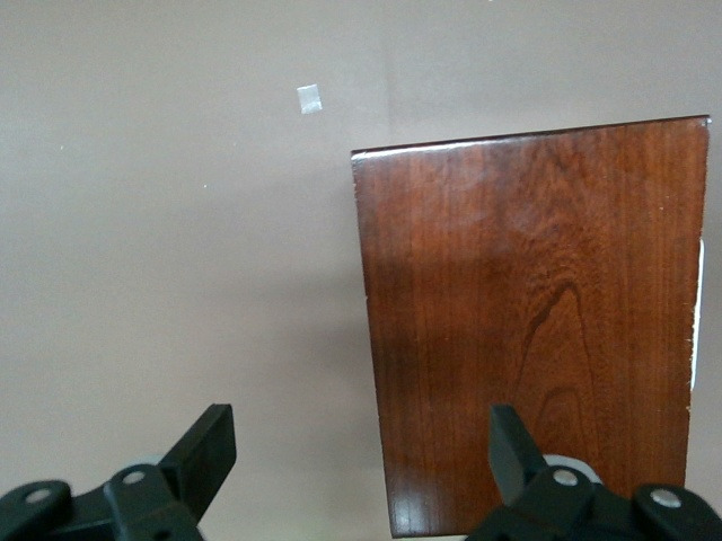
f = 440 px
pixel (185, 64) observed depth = 50.8cm
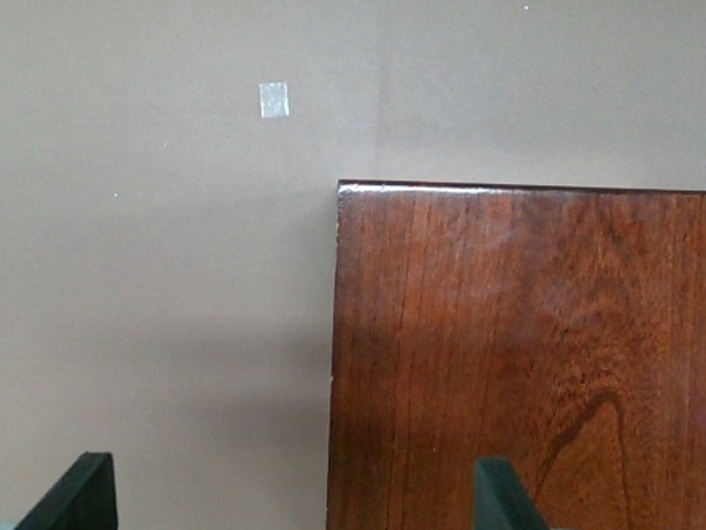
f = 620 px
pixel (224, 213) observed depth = 54.6cm
